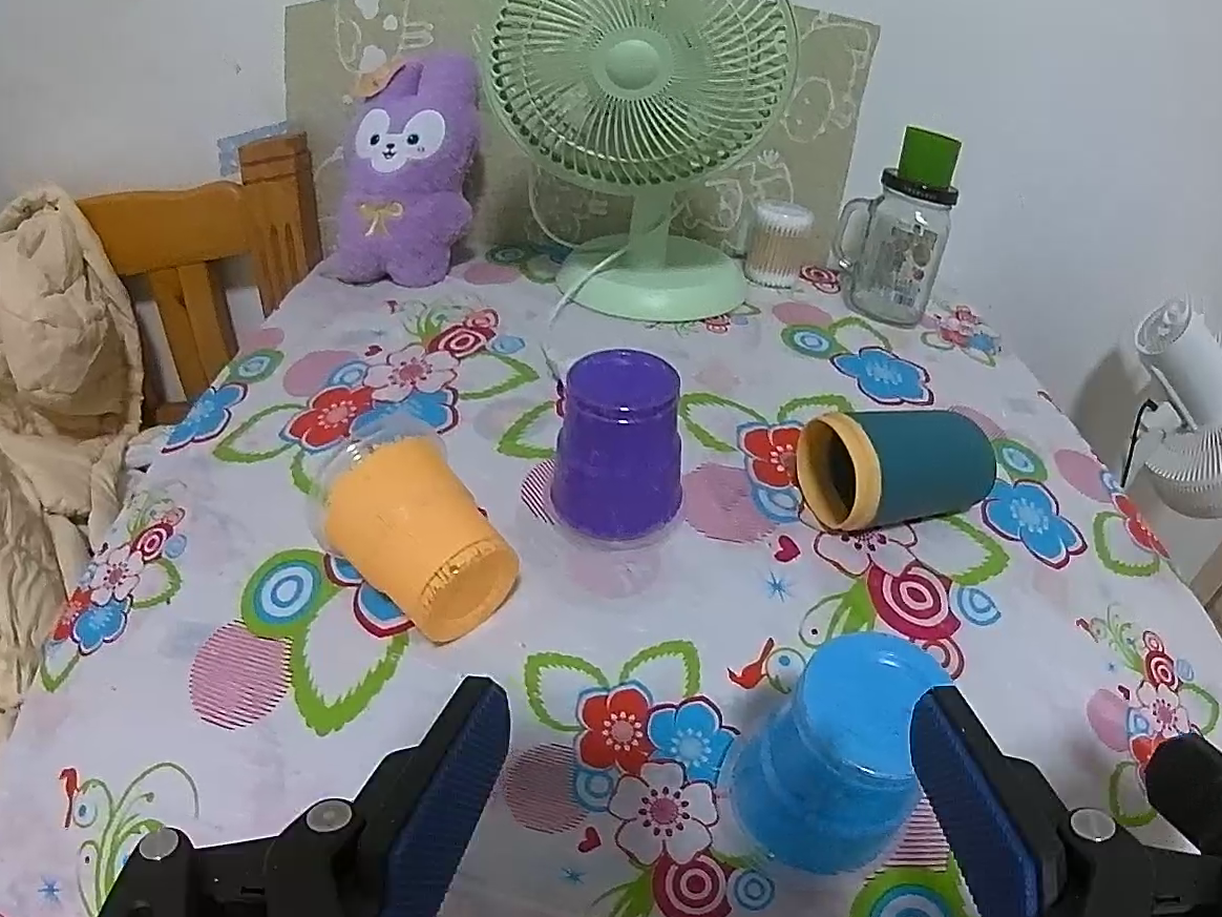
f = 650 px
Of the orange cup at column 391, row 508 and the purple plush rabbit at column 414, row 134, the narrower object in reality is the orange cup.
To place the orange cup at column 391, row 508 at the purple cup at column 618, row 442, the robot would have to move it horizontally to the right in the image.
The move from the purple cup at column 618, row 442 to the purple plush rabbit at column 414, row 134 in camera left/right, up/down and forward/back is 8.6 inches to the left, 12.0 inches up and 6.7 inches forward.
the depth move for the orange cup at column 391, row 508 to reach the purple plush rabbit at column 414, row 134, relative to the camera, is farther
